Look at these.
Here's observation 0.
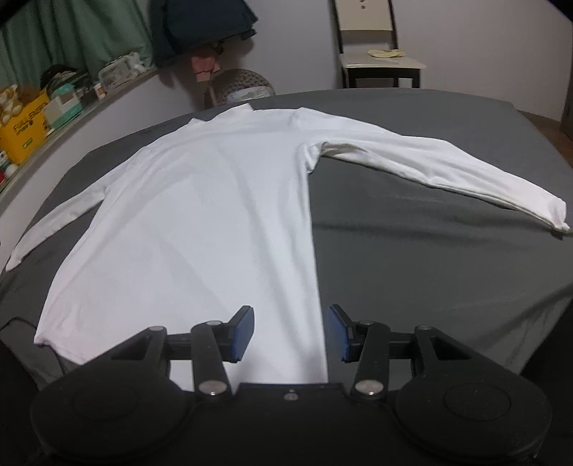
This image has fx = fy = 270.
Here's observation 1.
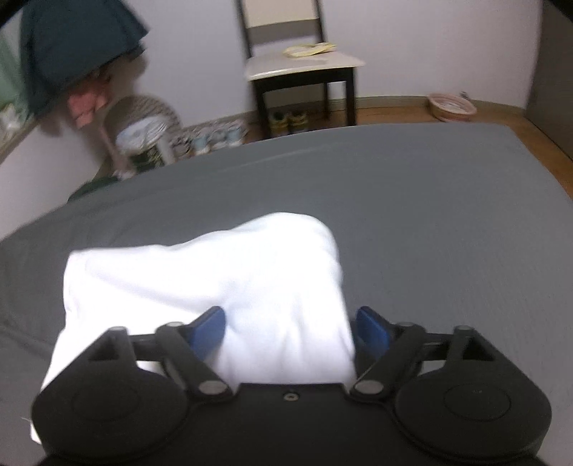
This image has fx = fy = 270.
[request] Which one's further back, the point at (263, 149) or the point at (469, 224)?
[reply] the point at (263, 149)
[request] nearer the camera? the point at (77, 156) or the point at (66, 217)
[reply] the point at (66, 217)
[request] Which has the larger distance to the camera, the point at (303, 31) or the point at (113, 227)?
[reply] the point at (303, 31)
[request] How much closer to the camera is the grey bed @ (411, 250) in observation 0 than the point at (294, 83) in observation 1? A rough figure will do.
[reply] 55 centimeters
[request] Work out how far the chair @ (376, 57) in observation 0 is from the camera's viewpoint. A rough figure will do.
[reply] about 108 centimeters
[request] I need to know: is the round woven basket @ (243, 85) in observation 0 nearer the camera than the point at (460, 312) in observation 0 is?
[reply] no
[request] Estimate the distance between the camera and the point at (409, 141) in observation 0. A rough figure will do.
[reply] about 37 centimeters
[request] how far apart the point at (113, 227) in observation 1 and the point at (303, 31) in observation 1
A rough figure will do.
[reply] about 128 centimeters
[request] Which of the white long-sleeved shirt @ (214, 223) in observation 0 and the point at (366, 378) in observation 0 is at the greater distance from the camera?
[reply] the white long-sleeved shirt @ (214, 223) in observation 0
